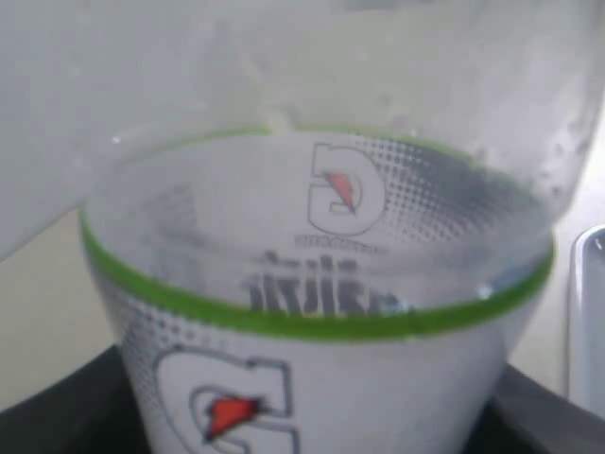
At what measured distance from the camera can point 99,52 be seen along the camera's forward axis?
1.300 ft

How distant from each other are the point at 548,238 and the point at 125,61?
0.351m

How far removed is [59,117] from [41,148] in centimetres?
2.8

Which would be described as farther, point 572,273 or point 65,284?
point 65,284

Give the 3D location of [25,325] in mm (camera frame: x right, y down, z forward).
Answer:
(-171, 75, 293)

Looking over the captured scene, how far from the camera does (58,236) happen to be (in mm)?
379

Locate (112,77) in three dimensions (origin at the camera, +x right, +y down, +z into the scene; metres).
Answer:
(-0.161, -0.110, 0.402)

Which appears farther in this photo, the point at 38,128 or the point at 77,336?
the point at 38,128

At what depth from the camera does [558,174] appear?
0.310 metres

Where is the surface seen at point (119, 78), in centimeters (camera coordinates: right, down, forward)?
(-15.6, -11.0, 40.3)

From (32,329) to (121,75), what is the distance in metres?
0.221

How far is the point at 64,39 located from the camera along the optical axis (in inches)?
14.64

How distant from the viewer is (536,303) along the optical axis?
228mm

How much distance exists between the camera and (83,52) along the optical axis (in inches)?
15.21

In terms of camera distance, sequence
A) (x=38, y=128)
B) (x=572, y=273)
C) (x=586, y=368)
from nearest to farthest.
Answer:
1. (x=586, y=368)
2. (x=572, y=273)
3. (x=38, y=128)

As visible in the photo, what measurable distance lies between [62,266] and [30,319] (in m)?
0.053

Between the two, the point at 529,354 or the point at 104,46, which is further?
the point at 104,46

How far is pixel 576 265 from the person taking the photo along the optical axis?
0.787 feet

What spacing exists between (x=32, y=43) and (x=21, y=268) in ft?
0.549

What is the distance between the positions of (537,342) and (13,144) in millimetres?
368

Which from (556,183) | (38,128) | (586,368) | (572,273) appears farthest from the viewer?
(38,128)

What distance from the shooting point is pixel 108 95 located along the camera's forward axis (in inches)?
15.82

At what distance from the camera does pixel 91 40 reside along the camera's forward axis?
390 millimetres
